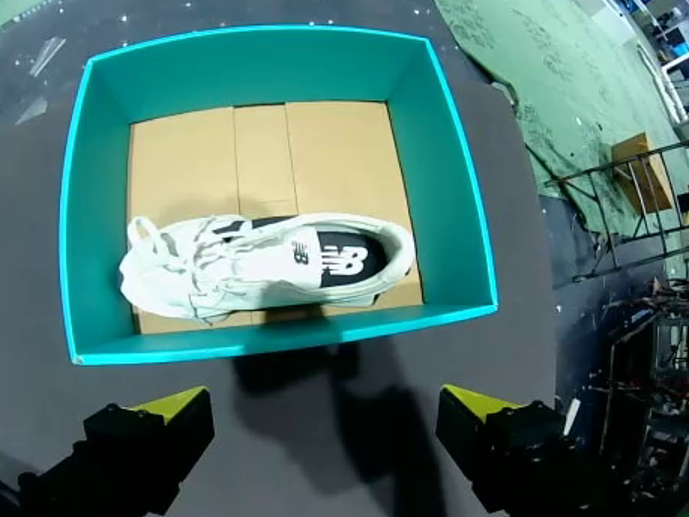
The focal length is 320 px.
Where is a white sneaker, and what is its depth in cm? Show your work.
Position in the image: (206, 269)
Edge pixels: (266, 220), (267, 308)
Size in pixels = sqrt((267 - 266)**2 + (308 - 220)**2) = 88 px
Actual size ~ 7.5 cm
Distance = focal length * actual size / size in pixels = 320 * 7.5 / 88 = 27.3 cm
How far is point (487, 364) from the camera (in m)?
0.41
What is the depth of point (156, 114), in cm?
32.9
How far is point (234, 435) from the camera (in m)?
0.34
